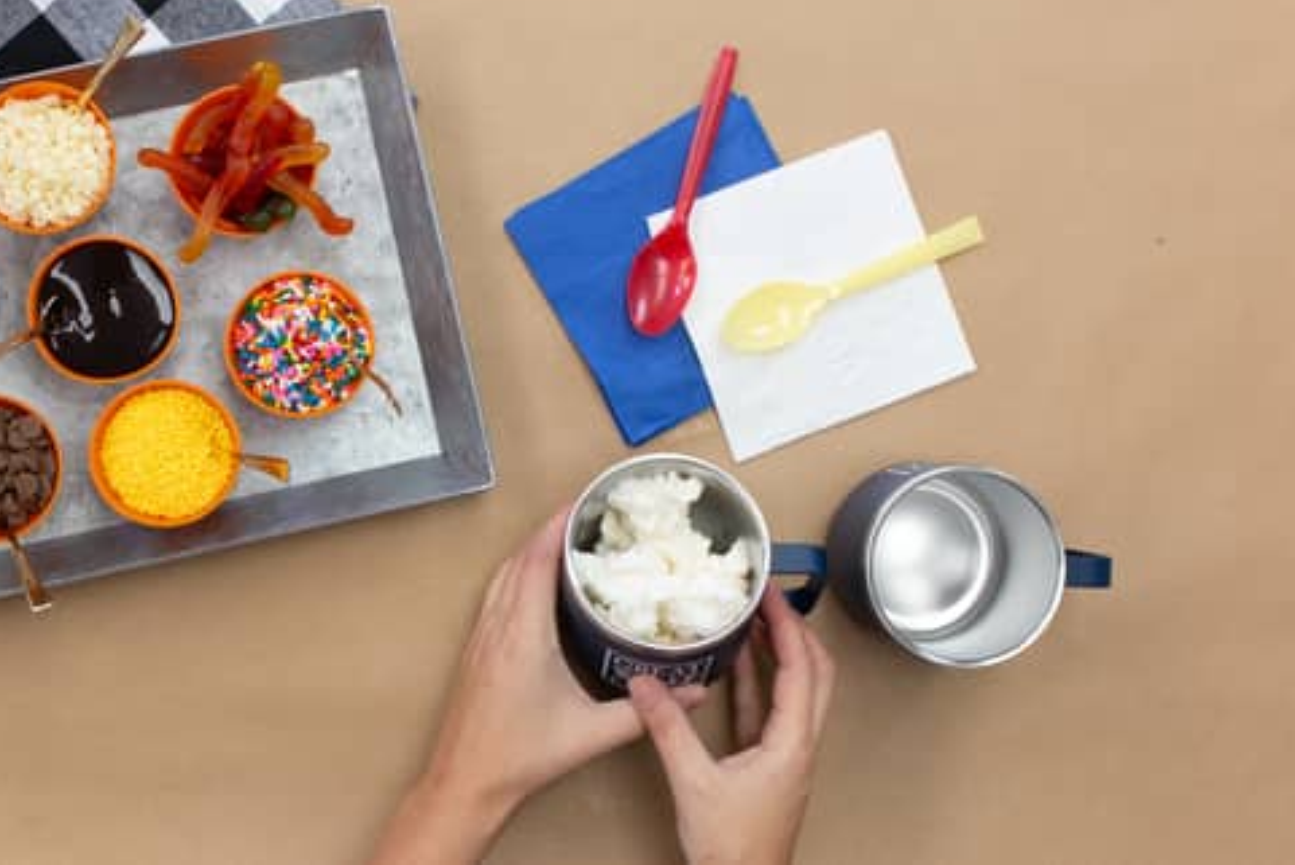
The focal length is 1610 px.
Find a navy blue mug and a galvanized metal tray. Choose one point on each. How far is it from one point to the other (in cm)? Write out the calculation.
Navy blue mug: pixel (722, 529), depth ≈ 69.6 cm
Galvanized metal tray: pixel (141, 208), depth ≈ 76.6 cm
Gap in the image plane ≈ 30.7 cm
Depth gap = 76.6 - 69.6 = 7.0 cm
Total distance = √(gap in the image plane² + depth gap²) = √(30.7² + 7.0²) = 31.5 cm
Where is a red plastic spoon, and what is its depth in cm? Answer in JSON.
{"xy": [671, 243], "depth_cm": 77.6}
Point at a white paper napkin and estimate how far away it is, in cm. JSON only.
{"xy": [846, 332], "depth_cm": 79.0}
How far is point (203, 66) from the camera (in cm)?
76.0
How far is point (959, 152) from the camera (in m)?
0.808
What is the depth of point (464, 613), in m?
0.771
